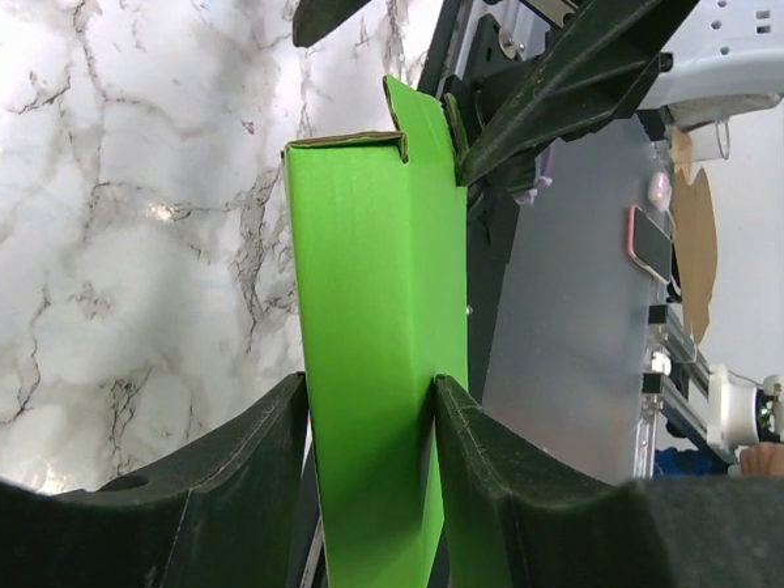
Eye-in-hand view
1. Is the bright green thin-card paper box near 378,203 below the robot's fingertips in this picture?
No.
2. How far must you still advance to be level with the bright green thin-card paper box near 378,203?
About 1.2 cm.
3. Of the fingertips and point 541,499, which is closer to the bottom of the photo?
Point 541,499.
